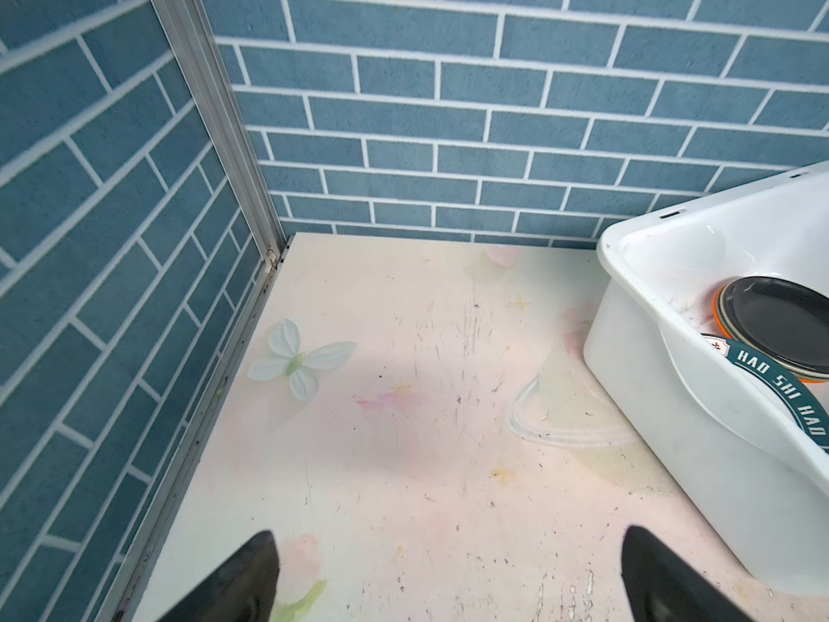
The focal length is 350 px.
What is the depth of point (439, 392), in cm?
38.9
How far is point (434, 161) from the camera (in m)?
0.457
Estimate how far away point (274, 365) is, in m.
0.400
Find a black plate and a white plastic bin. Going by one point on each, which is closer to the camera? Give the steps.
Black plate: pixel (778, 315), depth ≈ 44.1 cm
White plastic bin: pixel (826, 530), depth ≈ 21.9 cm
Comparison: 21.9 < 44.1
Closer: white plastic bin
